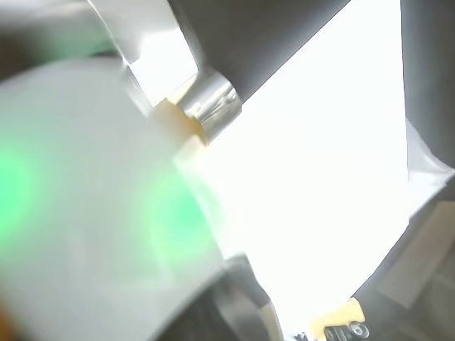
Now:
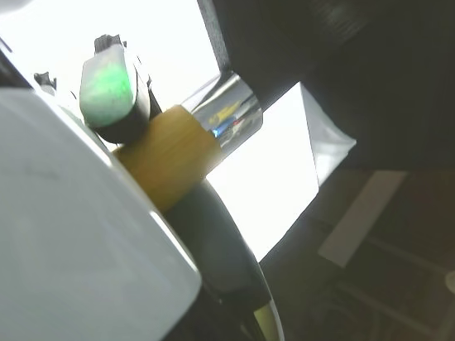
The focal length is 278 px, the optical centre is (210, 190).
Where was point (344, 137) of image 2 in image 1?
[442, 166]
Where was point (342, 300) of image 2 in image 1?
out of view
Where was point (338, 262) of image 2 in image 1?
[402, 302]
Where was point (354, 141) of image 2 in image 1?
[452, 171]
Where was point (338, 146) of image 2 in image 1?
[435, 176]
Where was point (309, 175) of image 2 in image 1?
[402, 206]
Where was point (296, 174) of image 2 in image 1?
[390, 205]
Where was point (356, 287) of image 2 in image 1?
[426, 332]
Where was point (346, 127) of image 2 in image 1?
[444, 154]
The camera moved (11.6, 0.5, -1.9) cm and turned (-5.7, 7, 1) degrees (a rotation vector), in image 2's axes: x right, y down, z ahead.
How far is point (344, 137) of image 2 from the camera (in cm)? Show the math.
Same point in image 1: (442, 166)
Lens distortion: too large to triangulate
Estimated depth ≈ 67.2 cm
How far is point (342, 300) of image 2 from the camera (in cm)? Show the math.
Same point in image 1: out of view, so can't triangulate
Estimated depth ≈ 203.8 cm
